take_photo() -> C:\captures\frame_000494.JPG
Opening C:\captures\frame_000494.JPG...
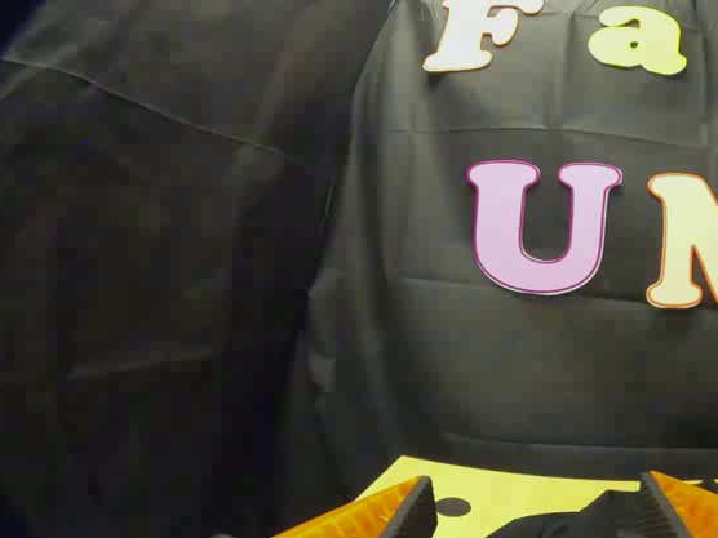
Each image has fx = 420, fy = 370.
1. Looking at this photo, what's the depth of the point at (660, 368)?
About 0.548 metres
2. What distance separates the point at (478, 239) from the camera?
About 0.766 metres
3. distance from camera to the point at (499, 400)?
About 0.720 metres
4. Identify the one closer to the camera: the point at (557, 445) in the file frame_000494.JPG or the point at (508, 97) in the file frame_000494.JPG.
The point at (557, 445) in the file frame_000494.JPG
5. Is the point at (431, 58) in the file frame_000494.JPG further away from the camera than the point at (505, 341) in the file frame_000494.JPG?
Yes
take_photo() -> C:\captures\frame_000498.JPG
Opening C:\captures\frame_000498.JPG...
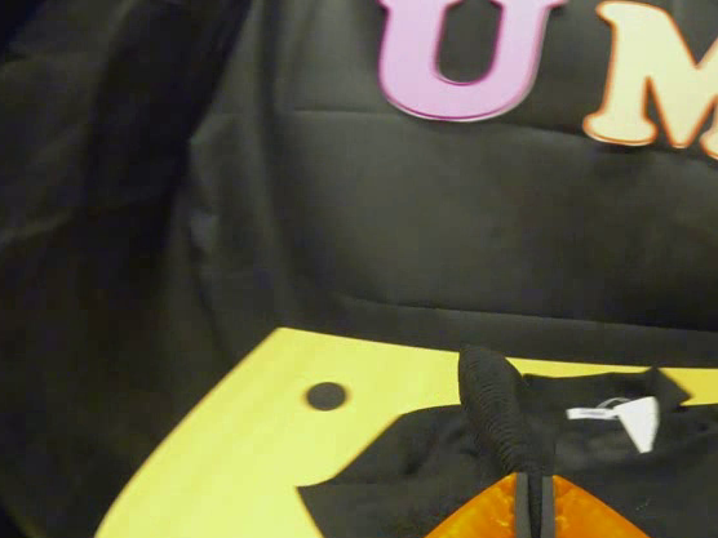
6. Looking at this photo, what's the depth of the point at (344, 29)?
About 0.621 metres
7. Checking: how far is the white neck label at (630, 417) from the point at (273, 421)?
About 0.367 metres
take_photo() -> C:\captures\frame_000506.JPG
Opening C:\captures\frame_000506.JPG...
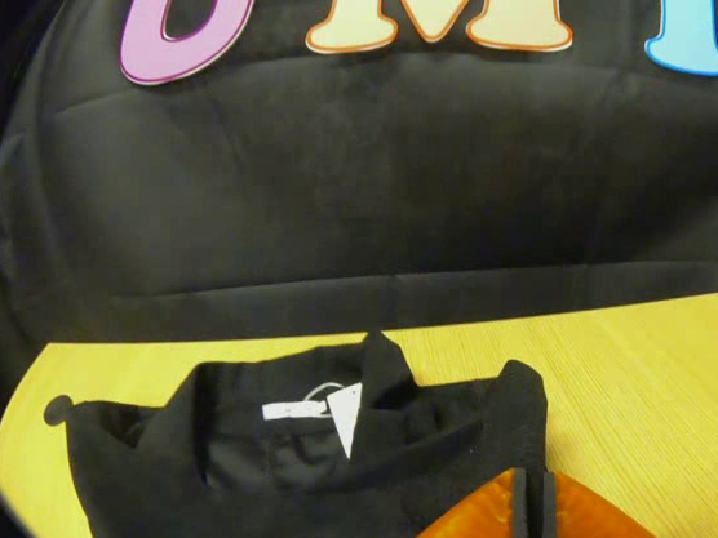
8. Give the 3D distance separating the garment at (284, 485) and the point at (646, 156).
About 0.552 metres
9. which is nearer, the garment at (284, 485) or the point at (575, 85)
The garment at (284, 485)
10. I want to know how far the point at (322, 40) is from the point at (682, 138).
About 0.478 metres
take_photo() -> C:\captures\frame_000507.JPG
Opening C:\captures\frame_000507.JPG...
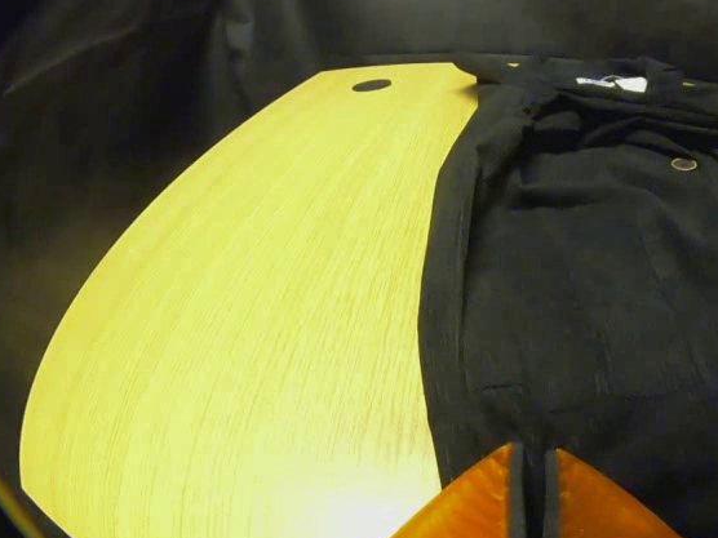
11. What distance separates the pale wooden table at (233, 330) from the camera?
About 0.207 metres
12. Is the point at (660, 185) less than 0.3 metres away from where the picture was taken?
Yes
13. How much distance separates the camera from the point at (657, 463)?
About 0.097 metres
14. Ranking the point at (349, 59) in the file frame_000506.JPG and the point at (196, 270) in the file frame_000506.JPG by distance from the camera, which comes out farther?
The point at (196, 270) in the file frame_000506.JPG
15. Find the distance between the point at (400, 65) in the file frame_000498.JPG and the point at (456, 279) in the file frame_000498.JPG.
About 0.411 metres
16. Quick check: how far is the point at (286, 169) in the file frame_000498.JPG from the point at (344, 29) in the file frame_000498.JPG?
About 0.298 metres
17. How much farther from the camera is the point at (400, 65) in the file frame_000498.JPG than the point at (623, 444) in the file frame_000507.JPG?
0.484 metres
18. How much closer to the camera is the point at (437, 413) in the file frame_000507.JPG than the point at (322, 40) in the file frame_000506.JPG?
0.277 metres
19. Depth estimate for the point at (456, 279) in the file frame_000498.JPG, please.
About 0.650 metres
